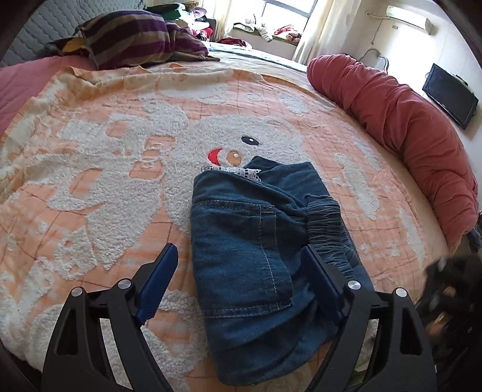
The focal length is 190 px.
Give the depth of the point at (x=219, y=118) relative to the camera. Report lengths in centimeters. Roughly 34 cm from the viewpoint.
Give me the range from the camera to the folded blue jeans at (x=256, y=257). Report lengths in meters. The camera is 0.13 m from the folded blue jeans at (x=256, y=257).
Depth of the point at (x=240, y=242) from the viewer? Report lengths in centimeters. Roughly 14 cm from the viewpoint.
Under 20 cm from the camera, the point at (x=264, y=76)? No.
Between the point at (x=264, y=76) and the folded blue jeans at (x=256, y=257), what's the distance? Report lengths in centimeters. It comes to 67 cm.
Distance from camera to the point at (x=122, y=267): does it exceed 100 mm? Yes.
